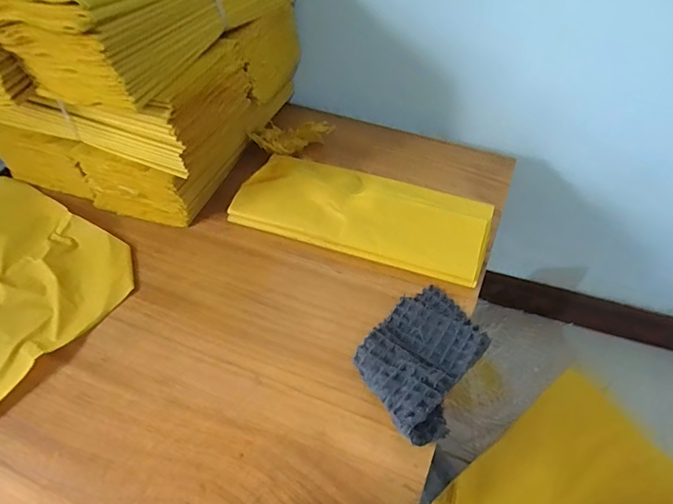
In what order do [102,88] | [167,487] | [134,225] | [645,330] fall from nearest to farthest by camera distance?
[167,487] < [102,88] < [134,225] < [645,330]

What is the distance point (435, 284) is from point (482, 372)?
1.572 ft

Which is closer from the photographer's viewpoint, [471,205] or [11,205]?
[471,205]

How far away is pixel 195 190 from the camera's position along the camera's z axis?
1.783ft

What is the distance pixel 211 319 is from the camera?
1.527 feet

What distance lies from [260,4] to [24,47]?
255 mm

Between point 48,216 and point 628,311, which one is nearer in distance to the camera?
point 48,216

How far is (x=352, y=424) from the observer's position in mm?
388

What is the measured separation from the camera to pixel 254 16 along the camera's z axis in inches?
20.87

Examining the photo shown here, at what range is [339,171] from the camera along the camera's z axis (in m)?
0.57

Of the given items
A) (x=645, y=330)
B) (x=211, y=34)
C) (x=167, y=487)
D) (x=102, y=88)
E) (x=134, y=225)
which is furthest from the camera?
(x=645, y=330)

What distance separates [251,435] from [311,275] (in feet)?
0.60

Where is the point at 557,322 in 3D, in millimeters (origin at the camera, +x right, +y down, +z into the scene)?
(514, 165, 926)

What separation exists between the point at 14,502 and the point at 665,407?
3.170 ft

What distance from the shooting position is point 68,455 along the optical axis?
15.35 inches

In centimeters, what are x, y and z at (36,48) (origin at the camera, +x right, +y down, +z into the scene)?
(-28.2, -19.3, 42.4)

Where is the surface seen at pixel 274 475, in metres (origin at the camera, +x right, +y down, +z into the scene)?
(-0.052, 0.192, 0.363)

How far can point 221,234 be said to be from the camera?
1.770 ft

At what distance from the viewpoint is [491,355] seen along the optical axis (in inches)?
34.65

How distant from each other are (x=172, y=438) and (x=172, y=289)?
164 mm

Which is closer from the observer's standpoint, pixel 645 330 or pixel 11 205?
pixel 11 205

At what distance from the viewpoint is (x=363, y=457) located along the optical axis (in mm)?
367

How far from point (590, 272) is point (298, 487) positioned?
74.4 cm
